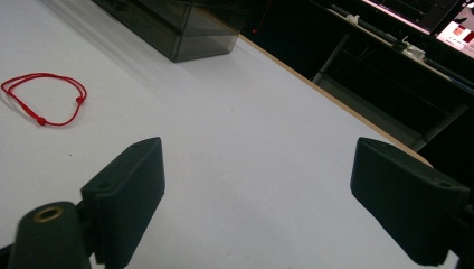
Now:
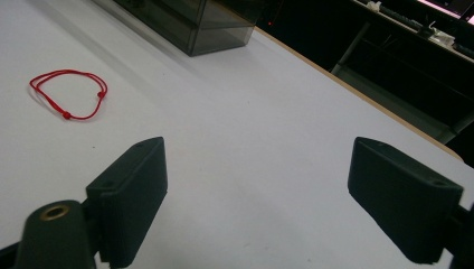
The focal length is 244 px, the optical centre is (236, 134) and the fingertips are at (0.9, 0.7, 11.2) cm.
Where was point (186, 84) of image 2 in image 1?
[169, 90]
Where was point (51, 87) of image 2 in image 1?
[25, 91]
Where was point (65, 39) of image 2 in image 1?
[41, 41]
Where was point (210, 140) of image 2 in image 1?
[193, 148]
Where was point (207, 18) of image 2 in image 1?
[191, 25]
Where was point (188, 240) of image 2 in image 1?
[169, 251]
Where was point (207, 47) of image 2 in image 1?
[191, 54]
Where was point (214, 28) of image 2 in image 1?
[198, 35]
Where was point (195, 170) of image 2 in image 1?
[177, 179]
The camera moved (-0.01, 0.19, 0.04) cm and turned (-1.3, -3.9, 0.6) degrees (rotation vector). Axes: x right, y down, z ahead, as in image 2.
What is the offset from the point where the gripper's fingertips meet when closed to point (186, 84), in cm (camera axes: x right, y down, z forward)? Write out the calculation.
In image 1: (169, 90)
Lens distortion: small
Without the rotation = (169, 90) rotated by (1.3, 3.9, -0.6) degrees = (186, 86)
Disparity in y = 86 − 84 = 2 px, too small to triangulate
Depth ≈ 25.1 cm
Right of the camera = (x − centre x) × depth / focal length = (186 − 236) × 25.1 / 244 = -5.1 cm
Down from the camera = (y − centre y) × depth / focal length = (84 − 134) × 25.1 / 244 = -5.1 cm
Offset = (right, down, depth) − fingertips = (-5.1, -5.1, 25.1) − (0.9, 0.7, 11.2) = (-6.0, -5.8, 13.9) cm
If I closed now, would that point be between the fingertips? no
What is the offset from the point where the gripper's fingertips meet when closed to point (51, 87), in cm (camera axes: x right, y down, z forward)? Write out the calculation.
In image 1: (25, 91)
Lens distortion: small
Without the rotation = (25, 91) rotated by (1.3, 3.9, -0.6) degrees = (51, 90)
Disparity in y = 90 − 87 = 3 px, too small to triangulate
Depth ≈ 18.2 cm
Right of the camera ≈ -14.0 cm
Down from the camera ≈ -3.5 cm
Offset = (right, down, depth) − fingertips = (-14.0, -3.5, 18.2) − (0.9, 0.7, 11.2) = (-14.9, -4.2, 7.0) cm
If I closed now, would that point be between the fingertips? no
